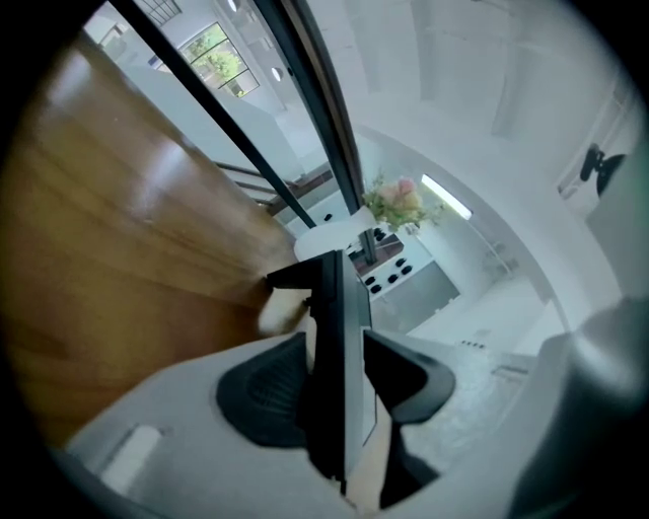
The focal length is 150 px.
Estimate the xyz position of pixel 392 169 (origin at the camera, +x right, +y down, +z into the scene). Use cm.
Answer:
(144.5, -203.3, 311.8)

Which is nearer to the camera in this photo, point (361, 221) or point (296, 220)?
point (361, 221)

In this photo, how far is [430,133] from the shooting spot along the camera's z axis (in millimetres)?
1496

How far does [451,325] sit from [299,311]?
335.0 cm

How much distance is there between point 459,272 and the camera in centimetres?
254.5

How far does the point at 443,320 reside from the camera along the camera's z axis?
7.858 feet

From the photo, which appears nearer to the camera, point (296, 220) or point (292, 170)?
point (292, 170)

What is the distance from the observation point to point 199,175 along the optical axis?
0.492ft

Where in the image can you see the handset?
(327, 335)

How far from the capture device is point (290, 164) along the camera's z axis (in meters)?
1.818

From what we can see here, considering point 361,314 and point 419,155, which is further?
point 419,155

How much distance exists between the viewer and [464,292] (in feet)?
7.884

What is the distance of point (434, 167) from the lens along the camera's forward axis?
1.412 meters

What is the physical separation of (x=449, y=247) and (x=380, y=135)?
2.528m

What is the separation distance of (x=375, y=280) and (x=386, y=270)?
0.320 meters

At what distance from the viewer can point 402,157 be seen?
179.9 cm

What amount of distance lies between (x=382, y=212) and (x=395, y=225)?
1.65 inches

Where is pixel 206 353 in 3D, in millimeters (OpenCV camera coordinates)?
(-80, 62, 74)
